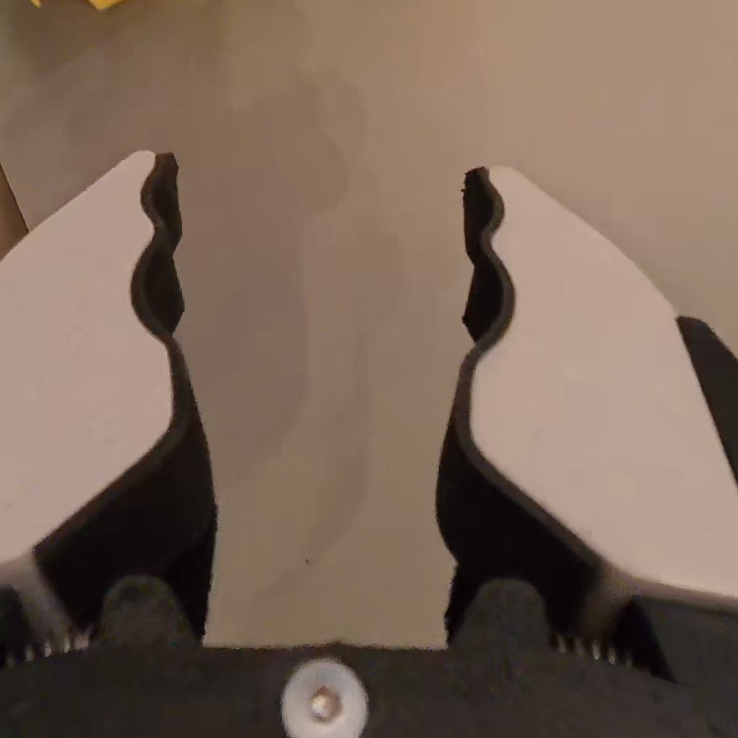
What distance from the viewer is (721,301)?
24.6cm

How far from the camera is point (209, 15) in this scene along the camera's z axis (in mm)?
271

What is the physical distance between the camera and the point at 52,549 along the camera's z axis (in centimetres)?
6.6

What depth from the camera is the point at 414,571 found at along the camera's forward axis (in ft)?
0.794

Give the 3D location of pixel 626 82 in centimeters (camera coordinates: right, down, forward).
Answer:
(9.7, -11.0, 25.7)

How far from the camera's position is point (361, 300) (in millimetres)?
253

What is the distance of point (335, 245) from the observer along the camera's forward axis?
10.09 inches

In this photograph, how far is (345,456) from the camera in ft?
0.811

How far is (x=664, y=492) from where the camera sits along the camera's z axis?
0.075 metres

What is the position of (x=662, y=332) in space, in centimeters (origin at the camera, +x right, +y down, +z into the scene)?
(3.6, -0.6, 9.1)

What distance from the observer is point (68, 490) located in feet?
0.228
